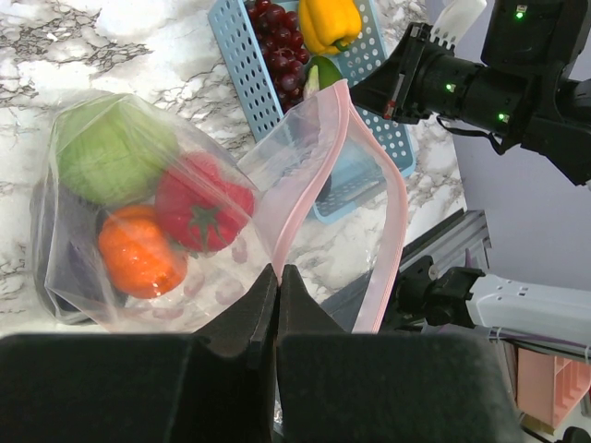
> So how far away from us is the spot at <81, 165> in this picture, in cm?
28.1
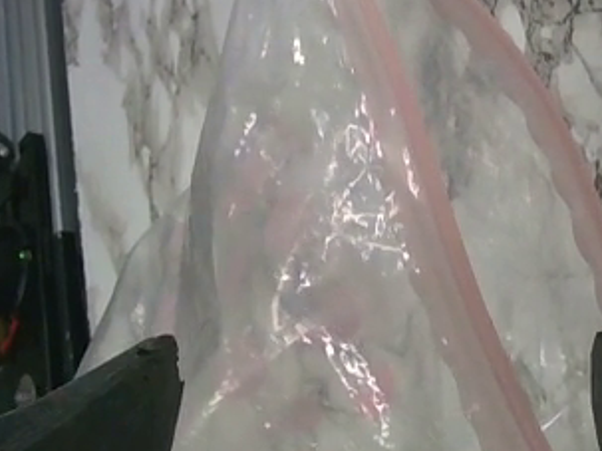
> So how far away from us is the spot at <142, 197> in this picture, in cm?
46.6
